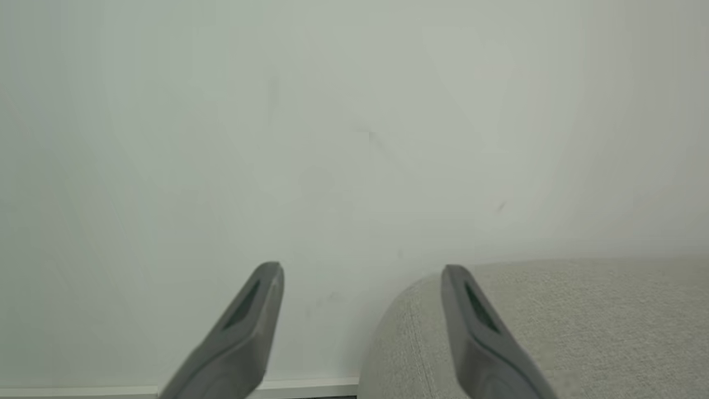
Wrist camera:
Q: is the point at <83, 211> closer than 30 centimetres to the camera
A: no
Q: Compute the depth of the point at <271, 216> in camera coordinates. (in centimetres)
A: about 48.2 centimetres
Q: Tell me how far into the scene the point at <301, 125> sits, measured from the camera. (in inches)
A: about 17.6 inches
